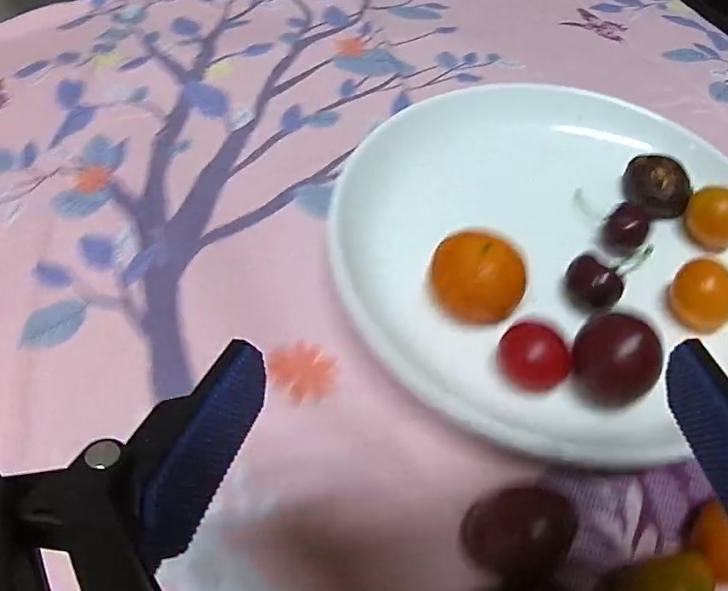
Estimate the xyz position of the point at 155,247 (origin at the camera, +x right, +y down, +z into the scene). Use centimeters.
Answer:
(-11.7, -2.2, 27.3)

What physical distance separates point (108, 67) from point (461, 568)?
1.440 feet

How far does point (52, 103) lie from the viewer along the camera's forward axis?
0.357 metres

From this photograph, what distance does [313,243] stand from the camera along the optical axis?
0.277 m

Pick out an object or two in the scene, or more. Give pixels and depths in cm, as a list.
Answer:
- white plate [540,130]: 31.3 cm
- small red fruit [533,352]: 19.9 cm
- dark plum [615,356]: 18.4 cm
- dark wrinkled fruit [657,183]: 26.2 cm
- pink tablecloth [132,189]: 30.1 cm

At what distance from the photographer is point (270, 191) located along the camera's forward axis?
0.988 feet

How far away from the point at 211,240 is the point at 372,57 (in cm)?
21.1

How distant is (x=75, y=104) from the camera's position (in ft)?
1.160

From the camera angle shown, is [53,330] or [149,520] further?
[53,330]

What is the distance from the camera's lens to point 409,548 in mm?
184

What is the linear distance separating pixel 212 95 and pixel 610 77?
32.6cm

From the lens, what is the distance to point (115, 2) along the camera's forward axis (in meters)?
0.468

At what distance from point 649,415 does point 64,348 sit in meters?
0.277

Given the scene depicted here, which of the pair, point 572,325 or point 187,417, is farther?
point 572,325

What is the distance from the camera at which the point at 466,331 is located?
235 mm

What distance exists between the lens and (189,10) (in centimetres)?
44.5

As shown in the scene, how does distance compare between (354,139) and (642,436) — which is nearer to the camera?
(642,436)

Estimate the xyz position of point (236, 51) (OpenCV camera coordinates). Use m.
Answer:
(-0.113, -0.195, 0.392)
